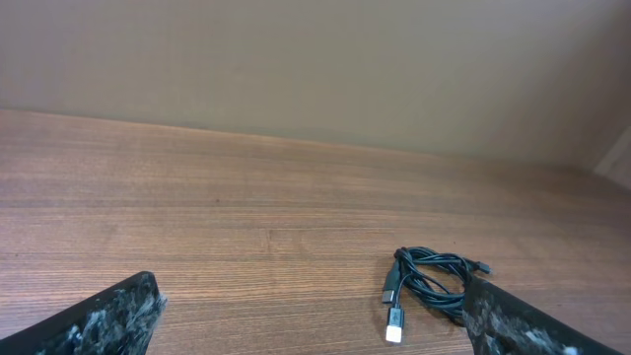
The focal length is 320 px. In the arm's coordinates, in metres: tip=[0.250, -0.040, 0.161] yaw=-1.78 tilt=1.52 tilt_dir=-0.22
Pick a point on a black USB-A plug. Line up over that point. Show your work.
Black USB-A plug: at (392, 279)
Going straight down, the gripper lands: below the picture
Offset right in the picture ~ 0.115 m
Offset up in the picture ~ 0.174 m
Picture right, in the arm's axes = (cos(yaw), sin(yaw)) = (cos(-1.78), sin(-1.78)) = (-0.208, -0.978)
Picture up, in the arm's axes = (-sin(yaw), cos(yaw)) = (0.978, -0.208)
Move = offset right * picture right + offset up * picture up = 0.115 * (-0.208, -0.978) + 0.174 * (0.978, -0.208) = (0.146, -0.149) m
Target = tip + move = (0.250, -0.040) + (0.146, -0.149) = (0.396, -0.189) m
Length of the move = sqrt(0.146**2 + (-0.149)**2) = 0.209 m
Lined up before moving (within 0.02 m)? 0.209 >= 0.02, so no
